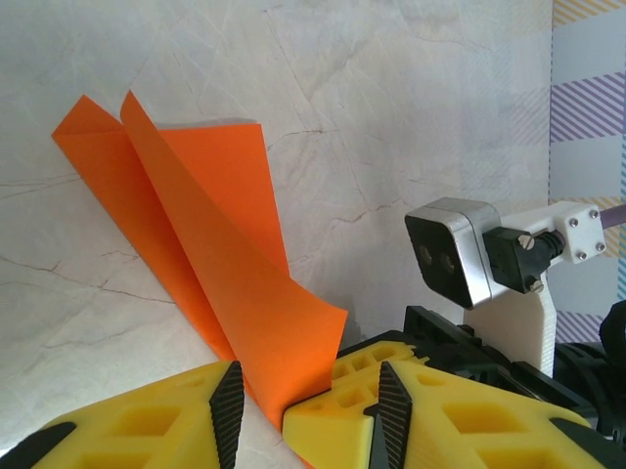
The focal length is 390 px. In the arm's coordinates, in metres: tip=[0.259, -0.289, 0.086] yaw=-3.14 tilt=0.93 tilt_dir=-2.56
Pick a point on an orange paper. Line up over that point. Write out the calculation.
Orange paper: at (215, 265)
Where the gripper would land: (169, 334)
Gap right in the picture ≈ 0.005 m
Gap up in the picture ≈ 0.025 m
Picture right, in the arm's axes = (cos(yaw), sin(yaw)) = (cos(-3.14), sin(-3.14)) = (-1.000, -0.002)
Picture up, in the arm's axes = (-sin(yaw), cos(yaw)) = (0.002, -1.000)
Move = gap right × picture right + gap up × picture up = 0.005 × (-1.000, -0.002) + 0.025 × (0.002, -1.000) = (-0.005, -0.025) m
Target = tip + move = (0.259, -0.289) + (-0.005, -0.025) = (0.254, -0.314) m
Length of the move = √((-0.005)² + (-0.025)²) = 0.025 m
Lined up to begin with (within 0.02 m)? 0.025 ≥ 0.02, so no
